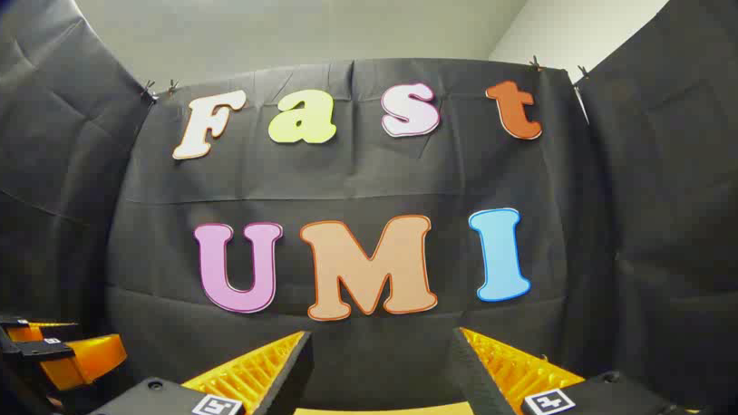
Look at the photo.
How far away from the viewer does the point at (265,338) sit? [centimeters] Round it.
73
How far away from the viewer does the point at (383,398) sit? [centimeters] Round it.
67
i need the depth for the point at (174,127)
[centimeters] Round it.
90
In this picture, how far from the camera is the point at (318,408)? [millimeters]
660
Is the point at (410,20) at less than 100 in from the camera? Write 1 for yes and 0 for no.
1
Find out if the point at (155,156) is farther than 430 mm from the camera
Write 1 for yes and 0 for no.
1
